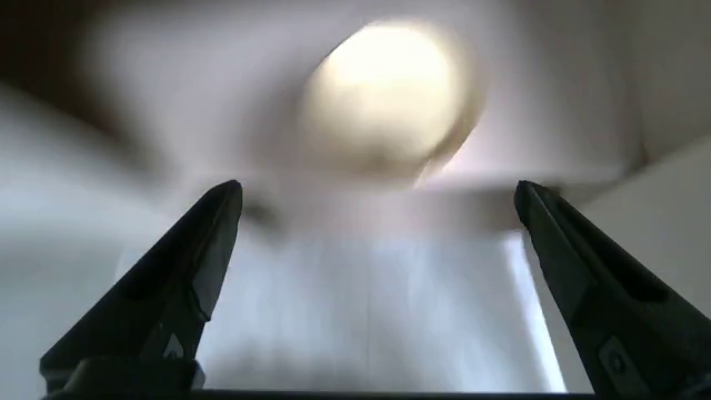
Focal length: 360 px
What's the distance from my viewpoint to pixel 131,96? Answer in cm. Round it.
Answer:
34 cm
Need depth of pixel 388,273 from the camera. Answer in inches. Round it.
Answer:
27 in
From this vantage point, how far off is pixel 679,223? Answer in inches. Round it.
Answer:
10 in
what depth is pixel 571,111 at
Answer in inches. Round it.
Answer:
11 in
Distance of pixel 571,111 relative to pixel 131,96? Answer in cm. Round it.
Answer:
39 cm
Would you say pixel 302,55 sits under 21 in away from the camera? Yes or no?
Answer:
yes
